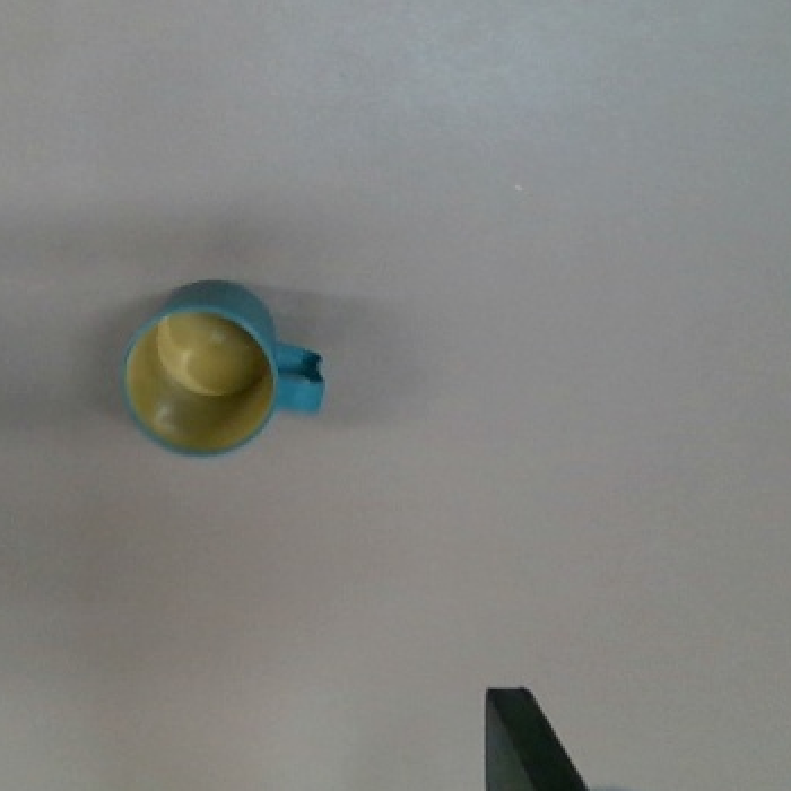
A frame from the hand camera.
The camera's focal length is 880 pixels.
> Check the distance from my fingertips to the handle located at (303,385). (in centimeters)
Approx. 31.6 centimeters.
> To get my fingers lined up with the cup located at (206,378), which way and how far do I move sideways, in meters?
0.035 meters to the left.
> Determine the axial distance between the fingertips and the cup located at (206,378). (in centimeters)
Approx. 39.2 centimeters.
